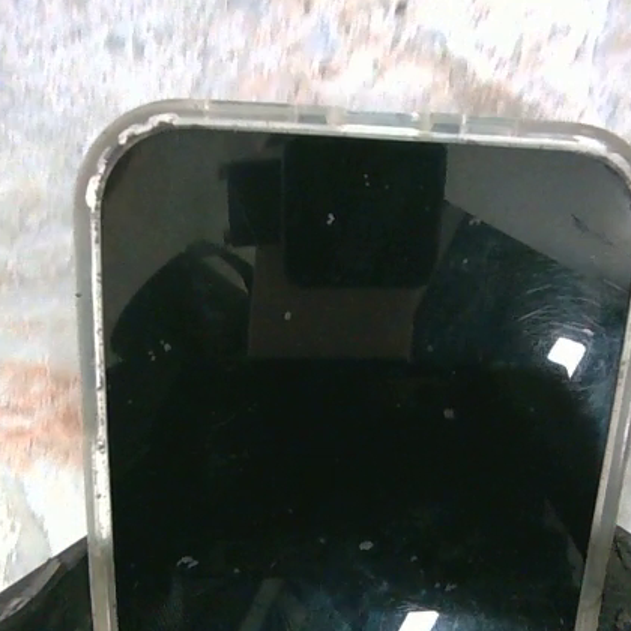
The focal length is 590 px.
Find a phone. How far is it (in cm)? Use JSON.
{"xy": [362, 349], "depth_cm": 7.8}
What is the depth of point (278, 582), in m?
0.084
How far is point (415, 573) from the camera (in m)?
0.082
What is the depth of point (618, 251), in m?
0.074
